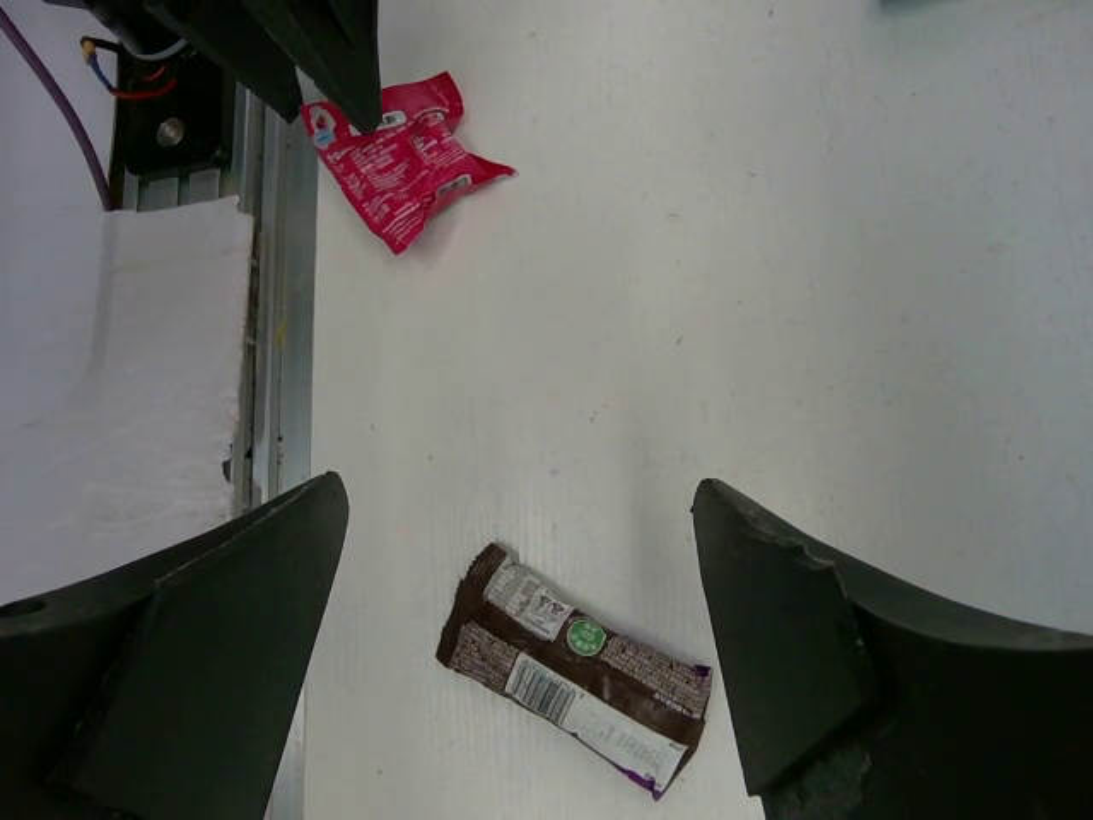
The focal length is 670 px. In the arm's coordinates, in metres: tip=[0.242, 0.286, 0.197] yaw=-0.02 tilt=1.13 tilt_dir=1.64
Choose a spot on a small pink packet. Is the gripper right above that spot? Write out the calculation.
Small pink packet: at (403, 171)
Where the gripper would land: (601, 540)
Offset right in the picture ≈ -0.101 m
Offset up in the picture ≈ 0.192 m
Picture right, in the arm's axes = (cos(yaw), sin(yaw)) = (cos(-0.02), sin(-0.02)) = (1.000, -0.020)
Picture up, in the arm's axes = (-sin(yaw), cos(yaw)) = (0.020, 1.000)
Move = offset right × picture right + offset up × picture up = -0.101 × (1.000, -0.020) + 0.192 × (0.020, 1.000) = (-0.097, 0.194) m
New position = tip + move = (0.242, 0.286) + (-0.097, 0.194) = (0.145, 0.480) m
Distance to move = √((-0.097)² + 0.194²) = 0.217 m
Lined up (within 0.02 m)? 0.217 ≥ 0.02, so no
